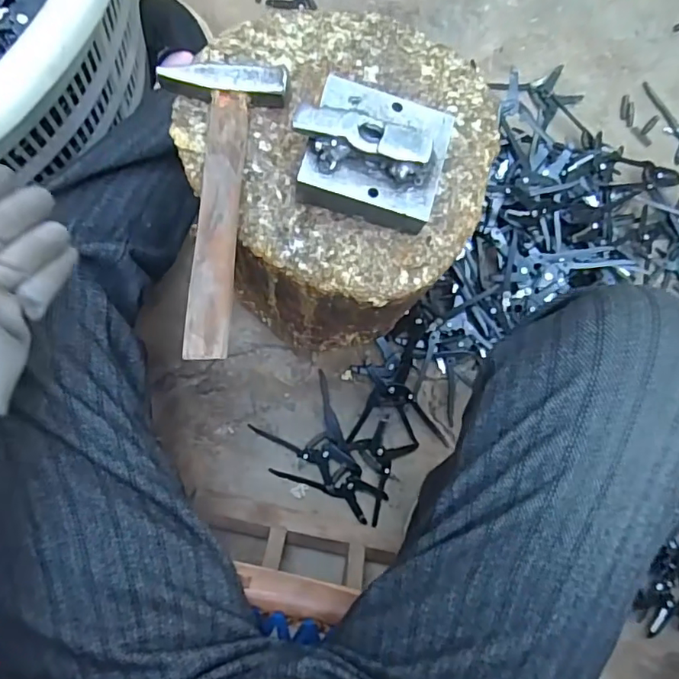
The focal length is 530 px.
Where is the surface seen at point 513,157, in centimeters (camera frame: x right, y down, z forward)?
(21.5, -22.5, 66.1)

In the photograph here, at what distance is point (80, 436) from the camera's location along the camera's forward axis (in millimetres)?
366

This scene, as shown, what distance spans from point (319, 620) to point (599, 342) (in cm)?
30.7

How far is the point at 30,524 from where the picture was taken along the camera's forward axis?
1.154 ft

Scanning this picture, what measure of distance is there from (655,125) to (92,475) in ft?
2.813

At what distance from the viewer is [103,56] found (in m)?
0.485

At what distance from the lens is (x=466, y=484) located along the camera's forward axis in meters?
0.349

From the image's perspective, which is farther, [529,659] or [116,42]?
[116,42]

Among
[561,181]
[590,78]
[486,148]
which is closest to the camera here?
[486,148]

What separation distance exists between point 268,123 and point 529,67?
551 mm

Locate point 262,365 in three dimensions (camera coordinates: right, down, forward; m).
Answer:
(-0.099, 0.034, 0.690)

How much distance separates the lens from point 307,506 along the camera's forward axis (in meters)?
0.687

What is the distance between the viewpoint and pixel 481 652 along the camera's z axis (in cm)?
32.4

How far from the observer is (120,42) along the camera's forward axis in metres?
0.521

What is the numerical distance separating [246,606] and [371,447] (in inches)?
11.80

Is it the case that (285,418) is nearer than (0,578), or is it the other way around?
(0,578)

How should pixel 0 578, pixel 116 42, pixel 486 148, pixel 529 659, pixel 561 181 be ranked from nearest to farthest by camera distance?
pixel 529 659
pixel 0 578
pixel 486 148
pixel 116 42
pixel 561 181

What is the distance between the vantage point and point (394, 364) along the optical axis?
680 millimetres

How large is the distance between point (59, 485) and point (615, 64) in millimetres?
887

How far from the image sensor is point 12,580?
0.350 metres

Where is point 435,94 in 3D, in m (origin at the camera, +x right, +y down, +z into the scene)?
(0.074, -0.188, 0.410)

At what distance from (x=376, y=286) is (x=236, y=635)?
0.270 meters

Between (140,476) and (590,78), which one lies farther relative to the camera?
(590,78)
